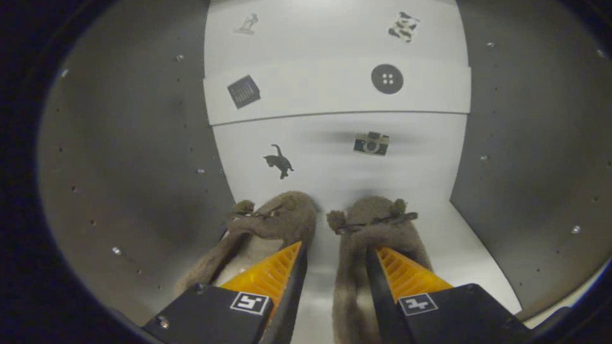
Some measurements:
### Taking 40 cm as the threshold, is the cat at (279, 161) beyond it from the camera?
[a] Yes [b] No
b

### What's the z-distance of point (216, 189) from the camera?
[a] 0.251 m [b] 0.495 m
a

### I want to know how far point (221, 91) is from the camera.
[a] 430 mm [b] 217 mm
b

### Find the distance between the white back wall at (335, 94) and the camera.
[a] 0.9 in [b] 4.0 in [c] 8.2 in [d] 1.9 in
c

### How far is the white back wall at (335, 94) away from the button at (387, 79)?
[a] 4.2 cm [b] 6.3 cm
b

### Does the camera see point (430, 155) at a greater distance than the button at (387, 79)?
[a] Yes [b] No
a

